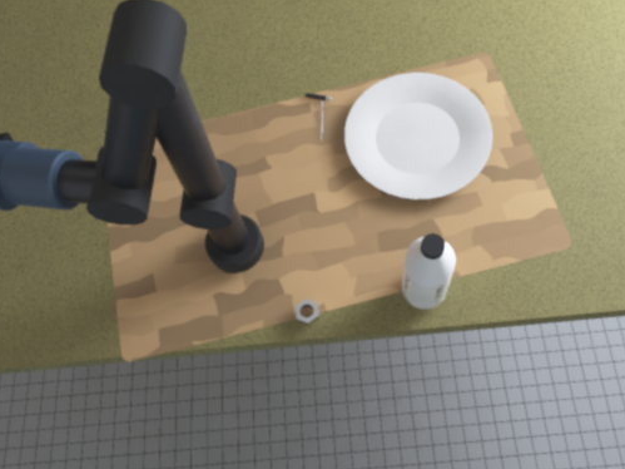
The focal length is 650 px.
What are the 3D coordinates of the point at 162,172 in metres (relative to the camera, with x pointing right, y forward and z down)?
(-0.249, 1.087, -0.103)

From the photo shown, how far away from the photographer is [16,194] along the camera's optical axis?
76.2 centimetres

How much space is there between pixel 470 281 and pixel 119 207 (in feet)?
1.701

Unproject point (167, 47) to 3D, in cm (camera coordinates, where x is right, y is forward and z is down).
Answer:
(-12.6, 56.3, -16.2)

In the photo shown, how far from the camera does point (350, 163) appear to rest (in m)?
1.061

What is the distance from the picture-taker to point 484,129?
1.046m

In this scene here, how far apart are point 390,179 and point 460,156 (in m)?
0.121

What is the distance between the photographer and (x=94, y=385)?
1781 mm

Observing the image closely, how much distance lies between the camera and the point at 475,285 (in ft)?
3.166

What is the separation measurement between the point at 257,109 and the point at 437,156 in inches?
12.48

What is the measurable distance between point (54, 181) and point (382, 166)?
0.506 metres

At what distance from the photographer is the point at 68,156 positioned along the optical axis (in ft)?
2.501

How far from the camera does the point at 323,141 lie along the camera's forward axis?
1.082 m

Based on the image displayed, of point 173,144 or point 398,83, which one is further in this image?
point 398,83

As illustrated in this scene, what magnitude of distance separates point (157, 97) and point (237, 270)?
0.444 metres

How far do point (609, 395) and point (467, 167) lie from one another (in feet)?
3.121

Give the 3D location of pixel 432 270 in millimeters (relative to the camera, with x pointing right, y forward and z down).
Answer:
(153, 834, 45)

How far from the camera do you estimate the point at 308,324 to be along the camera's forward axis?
95.4 cm

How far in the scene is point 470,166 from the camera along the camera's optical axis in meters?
1.025
